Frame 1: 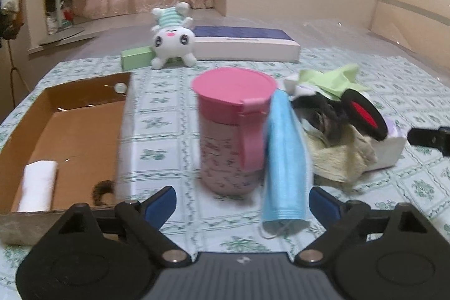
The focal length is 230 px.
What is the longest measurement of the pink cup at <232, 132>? Maybe 0.157 m.
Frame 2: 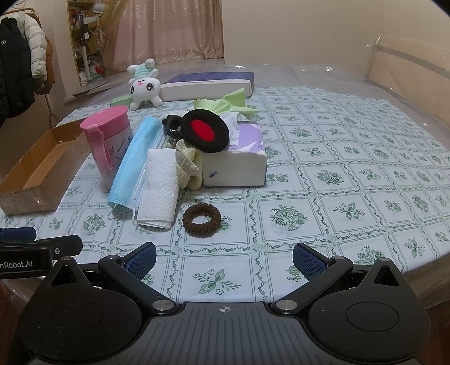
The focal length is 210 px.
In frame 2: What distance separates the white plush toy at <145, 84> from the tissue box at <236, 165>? 0.563 m or so.
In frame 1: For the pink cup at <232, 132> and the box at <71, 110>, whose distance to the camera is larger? The box is deeper.
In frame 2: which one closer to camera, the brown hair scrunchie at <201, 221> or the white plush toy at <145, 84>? The brown hair scrunchie.
